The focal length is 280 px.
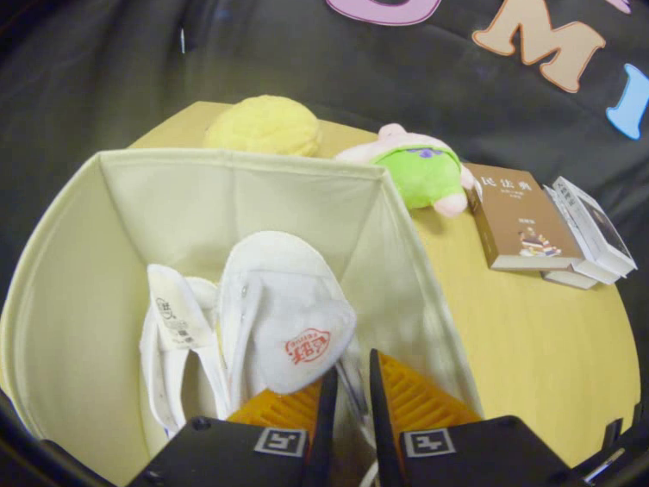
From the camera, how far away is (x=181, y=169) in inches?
6.64

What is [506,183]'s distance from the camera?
47.2 centimetres

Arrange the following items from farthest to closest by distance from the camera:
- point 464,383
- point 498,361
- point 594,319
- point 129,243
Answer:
point 594,319 → point 498,361 → point 129,243 → point 464,383

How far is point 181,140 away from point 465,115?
71.1 centimetres

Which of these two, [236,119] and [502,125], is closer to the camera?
[236,119]

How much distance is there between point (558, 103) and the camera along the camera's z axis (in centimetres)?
47.7

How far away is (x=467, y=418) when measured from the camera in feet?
0.23

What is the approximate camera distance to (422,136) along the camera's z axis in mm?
373

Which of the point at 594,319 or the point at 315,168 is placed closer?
the point at 315,168

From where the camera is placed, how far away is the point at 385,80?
0.61 metres

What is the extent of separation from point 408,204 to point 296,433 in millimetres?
345

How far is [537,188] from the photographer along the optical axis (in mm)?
461

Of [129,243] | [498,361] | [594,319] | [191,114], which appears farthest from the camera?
[191,114]

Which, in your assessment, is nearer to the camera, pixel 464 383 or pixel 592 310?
pixel 464 383

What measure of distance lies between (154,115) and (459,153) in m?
0.95

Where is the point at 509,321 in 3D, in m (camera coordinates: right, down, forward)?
(0.246, 0.121, 0.308)

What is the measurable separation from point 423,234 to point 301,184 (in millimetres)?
254

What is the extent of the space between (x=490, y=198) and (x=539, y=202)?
0.387 ft

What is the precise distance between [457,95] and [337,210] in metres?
0.66

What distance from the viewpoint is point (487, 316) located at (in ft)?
1.01

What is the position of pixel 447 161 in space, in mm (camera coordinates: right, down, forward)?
(162, -128, 339)

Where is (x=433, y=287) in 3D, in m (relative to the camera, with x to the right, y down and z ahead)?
(0.051, 0.024, 0.125)

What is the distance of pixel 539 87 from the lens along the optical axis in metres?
0.47
